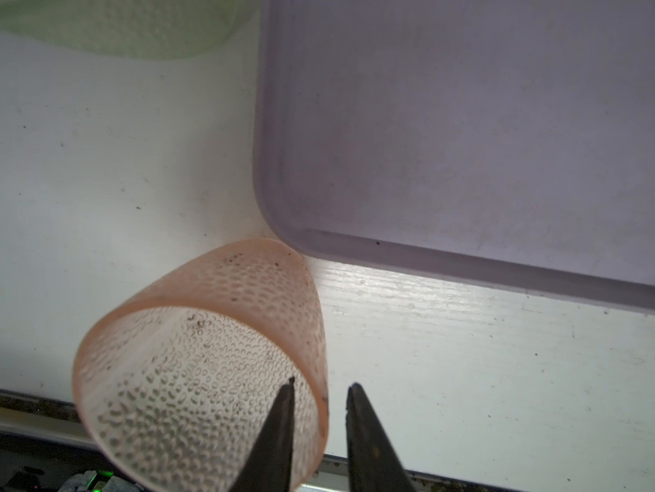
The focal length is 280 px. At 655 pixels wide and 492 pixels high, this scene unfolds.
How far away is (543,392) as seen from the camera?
166 mm

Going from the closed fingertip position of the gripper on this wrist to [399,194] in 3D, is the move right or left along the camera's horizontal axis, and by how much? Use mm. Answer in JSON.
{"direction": "right", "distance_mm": 37}

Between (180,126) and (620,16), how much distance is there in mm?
178

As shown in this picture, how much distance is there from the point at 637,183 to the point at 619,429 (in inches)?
5.63

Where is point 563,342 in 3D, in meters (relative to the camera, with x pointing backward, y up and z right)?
(-0.153, -0.048, 0.126)

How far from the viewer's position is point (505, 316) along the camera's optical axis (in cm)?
15.0

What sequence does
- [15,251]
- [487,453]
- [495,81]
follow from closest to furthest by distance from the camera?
1. [495,81]
2. [15,251]
3. [487,453]

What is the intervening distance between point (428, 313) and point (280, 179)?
101mm

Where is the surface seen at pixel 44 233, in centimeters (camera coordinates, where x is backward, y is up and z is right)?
(-14.6, 0.6, -15.5)

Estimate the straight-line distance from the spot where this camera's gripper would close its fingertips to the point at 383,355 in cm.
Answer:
7.8

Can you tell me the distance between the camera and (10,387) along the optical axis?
0.619 feet

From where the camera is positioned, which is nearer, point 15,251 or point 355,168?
point 355,168

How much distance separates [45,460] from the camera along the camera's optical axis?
0.640 ft

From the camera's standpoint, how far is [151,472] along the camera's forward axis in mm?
91

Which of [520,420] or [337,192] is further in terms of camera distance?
[520,420]

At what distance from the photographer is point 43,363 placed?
0.587 feet

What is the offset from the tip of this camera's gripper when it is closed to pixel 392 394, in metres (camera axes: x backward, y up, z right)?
(-0.077, -0.036, 0.044)

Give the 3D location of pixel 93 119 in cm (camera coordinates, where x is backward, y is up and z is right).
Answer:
(-12.5, 5.6, -11.0)

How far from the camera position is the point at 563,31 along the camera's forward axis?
10.4cm

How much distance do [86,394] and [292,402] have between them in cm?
5.8

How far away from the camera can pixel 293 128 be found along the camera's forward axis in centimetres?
11.9

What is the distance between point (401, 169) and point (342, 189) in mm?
27

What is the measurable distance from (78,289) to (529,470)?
0.301 meters

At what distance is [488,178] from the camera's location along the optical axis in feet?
0.401

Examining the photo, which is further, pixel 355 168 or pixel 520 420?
pixel 520 420

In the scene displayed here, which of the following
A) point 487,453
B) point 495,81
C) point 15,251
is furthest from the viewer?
point 487,453

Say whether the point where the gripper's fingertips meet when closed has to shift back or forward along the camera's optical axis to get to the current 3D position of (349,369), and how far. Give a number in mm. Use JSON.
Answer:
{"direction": "forward", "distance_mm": 73}
